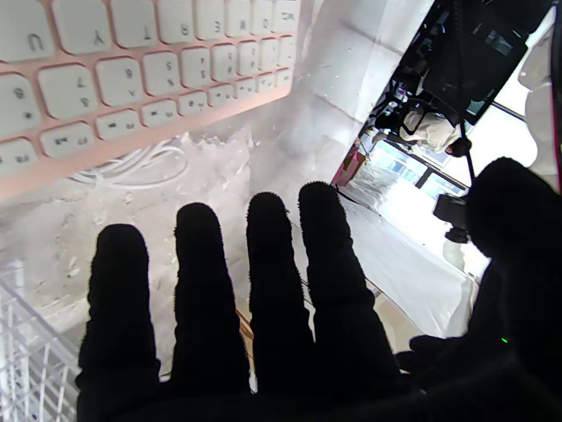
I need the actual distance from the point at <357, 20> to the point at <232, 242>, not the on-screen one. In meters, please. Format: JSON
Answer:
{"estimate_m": 0.265}
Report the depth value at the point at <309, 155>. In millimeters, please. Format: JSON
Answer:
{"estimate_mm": 414}
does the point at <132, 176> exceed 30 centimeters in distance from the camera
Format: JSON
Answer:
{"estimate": false}
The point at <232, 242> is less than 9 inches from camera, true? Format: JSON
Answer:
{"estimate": false}
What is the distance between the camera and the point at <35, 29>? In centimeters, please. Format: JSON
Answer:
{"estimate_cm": 11.4}
